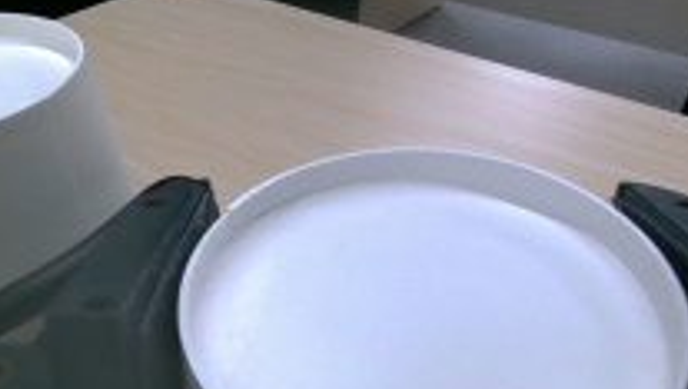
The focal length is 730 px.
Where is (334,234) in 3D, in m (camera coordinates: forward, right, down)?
(0.092, -0.001, 0.005)

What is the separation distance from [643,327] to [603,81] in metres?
1.464

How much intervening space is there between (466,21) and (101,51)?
1.324 metres

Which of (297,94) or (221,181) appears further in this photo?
(297,94)

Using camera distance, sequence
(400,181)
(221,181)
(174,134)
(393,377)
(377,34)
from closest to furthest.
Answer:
(393,377), (400,181), (221,181), (174,134), (377,34)

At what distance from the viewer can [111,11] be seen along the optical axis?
22.09 inches

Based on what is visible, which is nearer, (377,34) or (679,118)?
(679,118)

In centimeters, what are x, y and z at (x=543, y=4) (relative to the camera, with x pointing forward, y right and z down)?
(155.8, 43.2, -41.1)

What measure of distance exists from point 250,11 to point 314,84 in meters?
0.135

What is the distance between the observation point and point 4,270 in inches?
4.72

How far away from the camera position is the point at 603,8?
4.859 feet

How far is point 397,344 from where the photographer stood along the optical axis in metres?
0.077

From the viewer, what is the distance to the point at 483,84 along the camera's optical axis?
0.449 metres

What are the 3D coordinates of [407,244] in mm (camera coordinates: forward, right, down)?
(91, 8, 6)

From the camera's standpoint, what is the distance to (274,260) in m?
0.088

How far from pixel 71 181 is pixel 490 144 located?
296 mm

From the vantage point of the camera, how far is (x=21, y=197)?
0.388 feet

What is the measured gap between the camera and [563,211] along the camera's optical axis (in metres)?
0.094

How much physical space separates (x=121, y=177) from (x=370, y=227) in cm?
6.4

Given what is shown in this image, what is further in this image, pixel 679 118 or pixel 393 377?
pixel 679 118

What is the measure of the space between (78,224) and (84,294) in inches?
2.36

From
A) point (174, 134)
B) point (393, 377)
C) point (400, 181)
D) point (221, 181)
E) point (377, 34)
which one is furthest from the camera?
point (377, 34)

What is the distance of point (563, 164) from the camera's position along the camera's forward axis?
14.79 inches
